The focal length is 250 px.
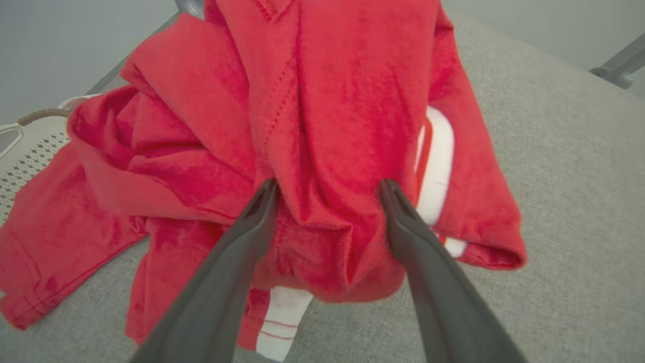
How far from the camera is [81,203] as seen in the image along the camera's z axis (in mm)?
148

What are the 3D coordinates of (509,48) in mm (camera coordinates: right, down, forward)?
(202, -136, 258)

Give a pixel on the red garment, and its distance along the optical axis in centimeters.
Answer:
(327, 100), 8.7 centimeters

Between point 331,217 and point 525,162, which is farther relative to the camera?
point 525,162

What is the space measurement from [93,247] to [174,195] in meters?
0.096

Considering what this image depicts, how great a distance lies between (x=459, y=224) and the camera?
0.307 feet

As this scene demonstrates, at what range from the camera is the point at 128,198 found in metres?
0.101

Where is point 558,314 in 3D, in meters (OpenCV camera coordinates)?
(0.149, 0.089, 0.147)

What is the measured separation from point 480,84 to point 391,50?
18.5 cm

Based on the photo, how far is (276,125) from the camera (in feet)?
0.276

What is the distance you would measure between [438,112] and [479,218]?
1.96 inches

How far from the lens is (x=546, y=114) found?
0.707ft

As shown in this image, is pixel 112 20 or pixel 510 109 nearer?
pixel 510 109

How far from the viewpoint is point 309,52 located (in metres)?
0.086

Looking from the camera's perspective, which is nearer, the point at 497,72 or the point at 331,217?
the point at 331,217

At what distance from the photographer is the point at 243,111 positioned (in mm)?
103

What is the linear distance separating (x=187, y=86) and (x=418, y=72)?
3.66 inches

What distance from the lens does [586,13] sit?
0.427 metres
